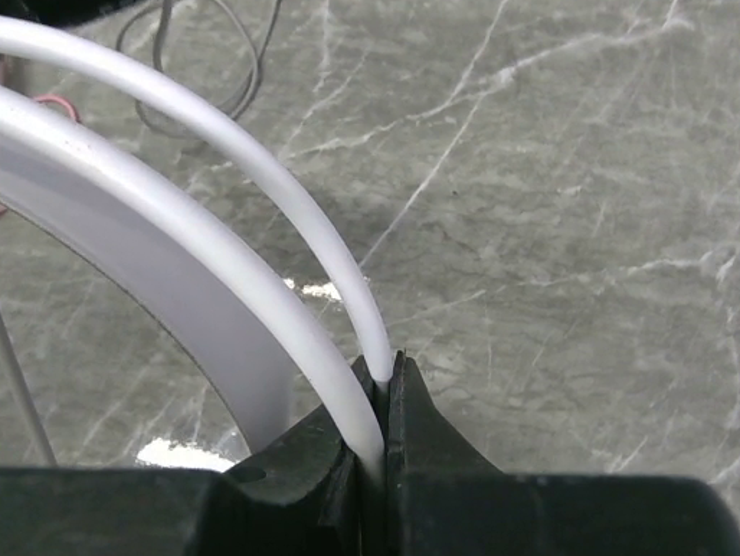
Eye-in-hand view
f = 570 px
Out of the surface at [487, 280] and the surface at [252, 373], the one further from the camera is the surface at [487, 280].
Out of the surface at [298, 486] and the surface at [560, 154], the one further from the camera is the surface at [560, 154].
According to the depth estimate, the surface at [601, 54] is 43.2 centimeters from the camera.
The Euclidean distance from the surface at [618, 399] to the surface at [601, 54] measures 26.3 centimeters.
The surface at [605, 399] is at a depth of 38.5 centimeters.
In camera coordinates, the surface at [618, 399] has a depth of 38.4 centimeters.
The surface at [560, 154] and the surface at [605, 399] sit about 18.3 centimeters from each other.
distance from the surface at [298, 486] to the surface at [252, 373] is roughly 5.3 centimeters
